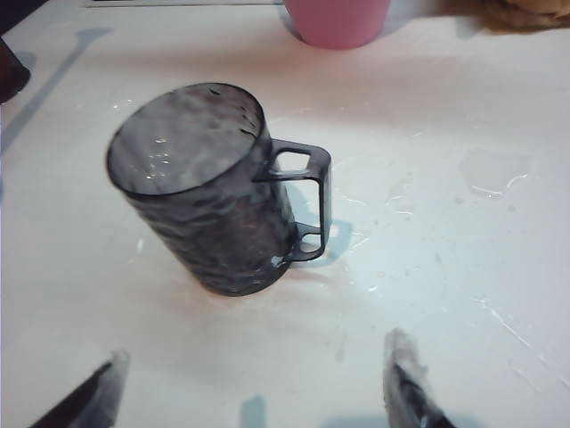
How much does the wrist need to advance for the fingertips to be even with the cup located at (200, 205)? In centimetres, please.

around 8.6 centimetres

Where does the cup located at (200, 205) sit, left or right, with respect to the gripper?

left

